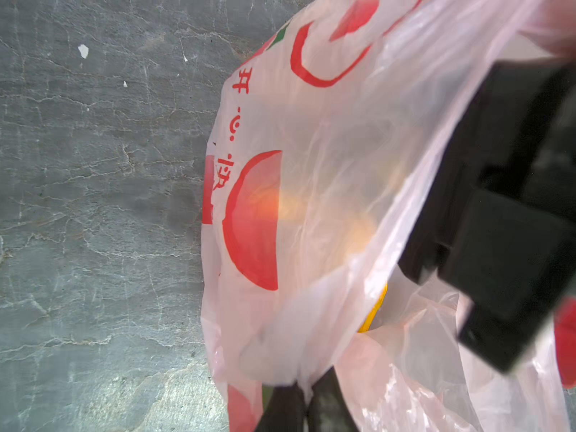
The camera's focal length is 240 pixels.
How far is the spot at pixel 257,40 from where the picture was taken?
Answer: 243 millimetres
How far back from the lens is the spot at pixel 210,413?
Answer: 198 millimetres
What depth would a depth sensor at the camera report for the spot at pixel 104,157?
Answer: 193 millimetres
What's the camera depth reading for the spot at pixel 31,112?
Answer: 182 millimetres
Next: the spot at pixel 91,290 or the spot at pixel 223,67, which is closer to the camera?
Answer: the spot at pixel 91,290
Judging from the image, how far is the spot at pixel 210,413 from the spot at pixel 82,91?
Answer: 251 millimetres
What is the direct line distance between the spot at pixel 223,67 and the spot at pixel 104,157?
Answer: 123 millimetres
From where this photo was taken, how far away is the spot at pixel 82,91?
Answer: 193 millimetres
